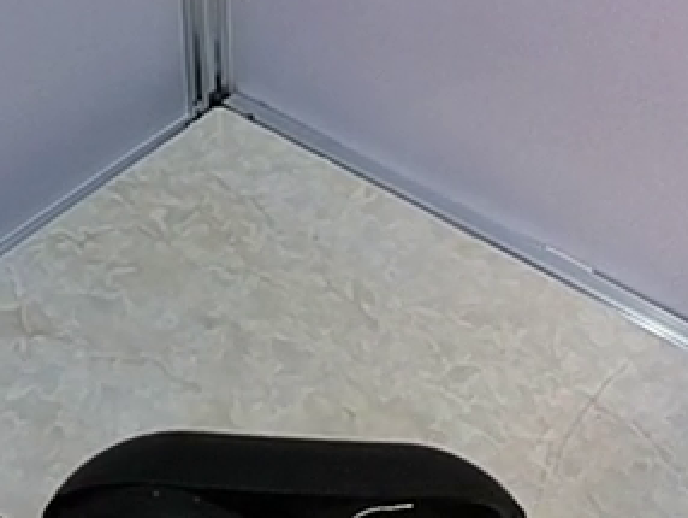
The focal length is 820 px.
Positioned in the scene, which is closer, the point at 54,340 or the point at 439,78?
the point at 54,340

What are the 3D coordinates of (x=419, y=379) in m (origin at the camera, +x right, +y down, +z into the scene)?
(0.052, 0.082, 0.559)

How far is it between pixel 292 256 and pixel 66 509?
53.6cm

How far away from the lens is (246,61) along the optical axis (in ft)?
2.489

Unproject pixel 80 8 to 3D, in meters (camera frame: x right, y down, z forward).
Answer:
(-0.213, -0.203, 0.622)

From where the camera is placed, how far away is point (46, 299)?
57.9 cm

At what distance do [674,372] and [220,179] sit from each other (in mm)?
399

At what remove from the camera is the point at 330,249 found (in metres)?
0.640

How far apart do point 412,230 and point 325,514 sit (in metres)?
0.558

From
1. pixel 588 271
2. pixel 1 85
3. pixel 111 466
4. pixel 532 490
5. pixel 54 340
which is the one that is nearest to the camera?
pixel 111 466

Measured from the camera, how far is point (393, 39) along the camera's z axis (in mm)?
643

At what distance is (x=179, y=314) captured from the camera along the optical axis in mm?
584

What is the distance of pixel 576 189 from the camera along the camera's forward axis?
61.9 centimetres

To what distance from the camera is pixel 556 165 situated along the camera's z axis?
0.619 m

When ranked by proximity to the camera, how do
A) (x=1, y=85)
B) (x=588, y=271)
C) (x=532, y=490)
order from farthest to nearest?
(x=588, y=271) > (x=1, y=85) > (x=532, y=490)

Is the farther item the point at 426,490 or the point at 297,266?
the point at 297,266

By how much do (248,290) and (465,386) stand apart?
0.569ft

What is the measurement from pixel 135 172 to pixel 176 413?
0.814ft

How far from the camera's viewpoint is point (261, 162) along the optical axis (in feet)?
2.308

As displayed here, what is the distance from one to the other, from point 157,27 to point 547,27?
0.357m

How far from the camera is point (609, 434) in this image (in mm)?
537

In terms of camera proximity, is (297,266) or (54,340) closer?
(54,340)

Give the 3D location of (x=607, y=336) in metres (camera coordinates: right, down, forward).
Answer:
(0.198, 0.060, 0.597)
